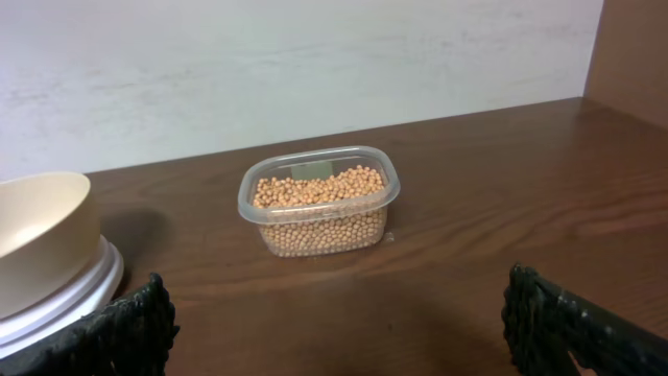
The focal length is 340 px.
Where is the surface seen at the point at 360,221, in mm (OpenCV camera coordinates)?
(28, 34, 322)

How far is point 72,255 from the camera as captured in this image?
291 mm

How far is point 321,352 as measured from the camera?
26.1cm

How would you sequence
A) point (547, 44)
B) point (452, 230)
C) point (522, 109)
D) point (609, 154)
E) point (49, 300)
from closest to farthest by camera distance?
point (49, 300), point (452, 230), point (609, 154), point (547, 44), point (522, 109)

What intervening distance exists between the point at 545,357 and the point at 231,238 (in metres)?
0.362

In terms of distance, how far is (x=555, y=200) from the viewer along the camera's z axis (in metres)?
0.384

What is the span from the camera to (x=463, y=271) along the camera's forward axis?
1.024 ft

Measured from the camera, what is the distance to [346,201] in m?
0.308

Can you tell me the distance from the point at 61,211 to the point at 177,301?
17.1 cm

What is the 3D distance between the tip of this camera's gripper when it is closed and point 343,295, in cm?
22.1

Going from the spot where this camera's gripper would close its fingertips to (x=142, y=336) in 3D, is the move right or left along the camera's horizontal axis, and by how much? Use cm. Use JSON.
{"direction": "left", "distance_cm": 4.7}

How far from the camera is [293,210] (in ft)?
1.009

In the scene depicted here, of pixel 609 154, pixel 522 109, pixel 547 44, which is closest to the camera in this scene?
pixel 609 154

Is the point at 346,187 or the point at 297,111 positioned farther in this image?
the point at 297,111

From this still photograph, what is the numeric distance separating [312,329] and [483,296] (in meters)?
0.147

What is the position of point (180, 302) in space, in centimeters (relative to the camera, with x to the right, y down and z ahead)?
(-14.4, 11.1, 32.1)

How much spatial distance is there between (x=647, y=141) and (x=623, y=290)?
31.9 cm

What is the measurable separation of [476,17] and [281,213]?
0.468 m

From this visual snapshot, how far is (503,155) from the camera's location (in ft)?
1.585

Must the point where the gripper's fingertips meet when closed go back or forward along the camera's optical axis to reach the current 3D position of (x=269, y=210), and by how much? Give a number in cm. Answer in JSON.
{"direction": "forward", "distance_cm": 21.5}

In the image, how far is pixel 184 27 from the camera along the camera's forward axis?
1.650 feet

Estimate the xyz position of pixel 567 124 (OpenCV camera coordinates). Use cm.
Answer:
(38.3, -9.9, 54.3)

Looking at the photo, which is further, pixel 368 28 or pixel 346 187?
pixel 368 28

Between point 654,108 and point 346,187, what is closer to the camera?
point 346,187

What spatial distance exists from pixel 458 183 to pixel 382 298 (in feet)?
0.689

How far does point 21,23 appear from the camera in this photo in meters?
0.477

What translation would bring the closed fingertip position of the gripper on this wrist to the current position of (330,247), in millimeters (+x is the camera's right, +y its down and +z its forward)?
(0, 26, 245)
